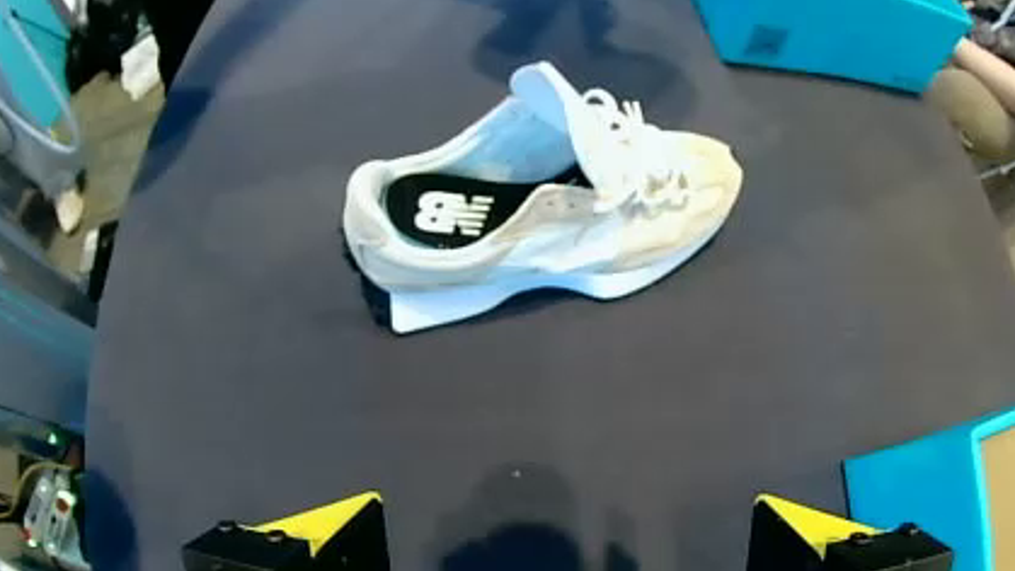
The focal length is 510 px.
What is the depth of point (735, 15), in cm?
43.0
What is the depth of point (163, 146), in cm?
39.9
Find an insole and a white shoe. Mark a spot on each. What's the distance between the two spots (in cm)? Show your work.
Insole: pixel (442, 209), depth ~ 30.8 cm
White shoe: pixel (560, 194), depth ~ 27.4 cm
Difference across the image ~ 7.5 cm
Depth difference = 30.8 - 27.4 = 3.4 cm
Total distance = sqrt(difference across the image**2 + depth difference**2) = sqrt(7.5**2 + 3.4**2) = 8.2 cm
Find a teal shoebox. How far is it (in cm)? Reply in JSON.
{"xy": [870, 20], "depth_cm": 40.2}
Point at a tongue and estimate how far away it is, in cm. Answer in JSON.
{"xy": [538, 85], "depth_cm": 26.2}
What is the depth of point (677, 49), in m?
0.478
